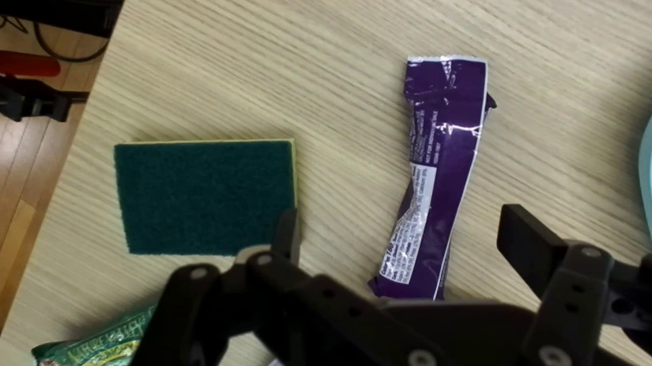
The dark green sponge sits 22.1 centimeters from the camera.
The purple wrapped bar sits 18.7 centimeters from the camera.
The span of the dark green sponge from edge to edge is 6.9 centimeters.
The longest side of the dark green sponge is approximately 11.1 centimeters.
